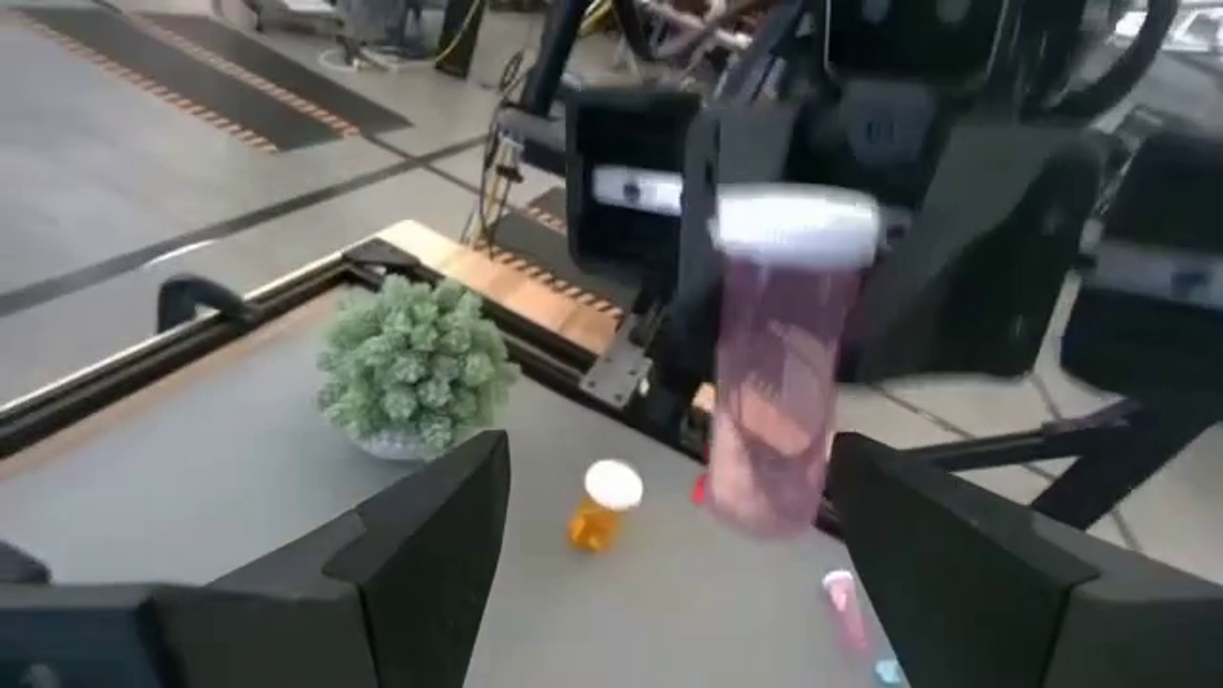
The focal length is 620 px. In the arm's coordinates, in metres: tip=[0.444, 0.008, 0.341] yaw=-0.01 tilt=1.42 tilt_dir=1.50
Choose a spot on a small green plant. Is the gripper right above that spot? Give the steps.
Small green plant: at (413, 364)
Spot straight below the gripper: (674, 457)
Gap right in the image ~ -0.083 m
Gap up in the image ~ 0.272 m
Image right, in the arm's axes = (cos(yaw), sin(yaw)) = (cos(-0.01), sin(-0.01)) = (1.000, -0.010)
Image up, in the arm's axes = (-sin(yaw), cos(yaw)) = (0.010, 1.000)
Move = gap right * image right + gap up * image up = -0.083 * (1.000, -0.010) + 0.272 * (0.010, 1.000) = (-0.080, 0.273) m
Goal = tip + move = (0.444, 0.008) + (-0.080, 0.273) = (0.364, 0.281) m
Distance to move = sqrt((-0.080)**2 + 0.273**2) = 0.284 m
Lined up (within 0.02 m)? 0.284 >= 0.02, so no
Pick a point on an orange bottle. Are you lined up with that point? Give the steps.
Orange bottle: at (602, 507)
Spot straight below the gripper: (674, 457)
Gap right in the image ~ 0.081 m, after correcting for the viewing angle (in raw pixels, the point is left of the landing spot)
Gap up in the image ~ 0.266 m, after correcting for the viewing angle (in raw pixels, the point is below the landing spot)
Image right, in the arm's axes = (cos(yaw), sin(yaw)) = (cos(-0.01), sin(-0.01)) = (1.000, -0.010)
Image up, in the arm's axes = (-sin(yaw), cos(yaw)) = (0.010, 1.000)
Move = gap right * image right + gap up * image up = 0.081 * (1.000, -0.010) + 0.266 * (0.010, 1.000) = (0.084, 0.265) m
Goal = tip + move = (0.444, 0.008) + (0.084, 0.265) = (0.528, 0.273) m
Distance to move = sqrt(0.084**2 + 0.265**2) = 0.278 m
Lined up (within 0.02 m)? 0.278 >= 0.02, so no
